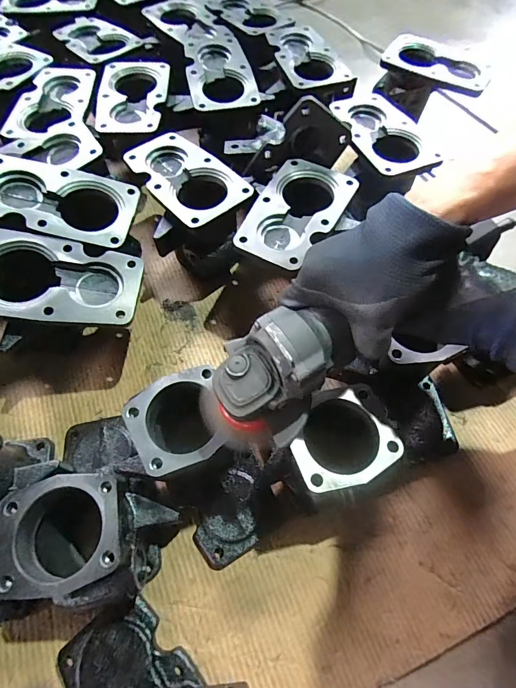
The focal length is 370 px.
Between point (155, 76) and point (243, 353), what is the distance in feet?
1.96

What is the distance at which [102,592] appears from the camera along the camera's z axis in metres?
0.32

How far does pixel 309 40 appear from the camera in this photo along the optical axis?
2.269ft

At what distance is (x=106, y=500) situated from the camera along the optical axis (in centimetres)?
32.7

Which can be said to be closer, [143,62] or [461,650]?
[461,650]

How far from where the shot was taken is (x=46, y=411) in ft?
1.61

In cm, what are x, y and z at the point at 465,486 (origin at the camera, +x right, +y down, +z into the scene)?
(25.4, 17.5, 45.3)

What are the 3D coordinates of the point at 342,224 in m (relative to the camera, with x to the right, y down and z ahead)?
(0.115, -0.162, 0.504)

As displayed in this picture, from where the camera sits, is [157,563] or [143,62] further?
[143,62]

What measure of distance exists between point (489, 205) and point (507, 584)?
40.9cm

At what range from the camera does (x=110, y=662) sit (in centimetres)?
35.6

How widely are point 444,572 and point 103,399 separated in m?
0.46

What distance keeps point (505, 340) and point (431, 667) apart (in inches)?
13.66

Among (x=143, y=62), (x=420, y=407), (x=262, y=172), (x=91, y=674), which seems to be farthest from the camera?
(x=143, y=62)

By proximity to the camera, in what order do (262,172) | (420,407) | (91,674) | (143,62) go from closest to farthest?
(91,674), (420,407), (262,172), (143,62)

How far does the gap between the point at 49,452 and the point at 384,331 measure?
42.4 cm

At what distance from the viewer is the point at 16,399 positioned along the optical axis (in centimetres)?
49.6

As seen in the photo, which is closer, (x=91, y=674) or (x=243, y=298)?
(x=91, y=674)

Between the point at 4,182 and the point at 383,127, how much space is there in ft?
1.79

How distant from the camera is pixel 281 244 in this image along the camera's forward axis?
18.93 inches

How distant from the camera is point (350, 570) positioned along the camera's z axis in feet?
1.36

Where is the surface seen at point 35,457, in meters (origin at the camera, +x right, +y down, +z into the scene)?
(-0.269, 0.137, 0.448)

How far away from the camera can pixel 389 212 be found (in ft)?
0.85
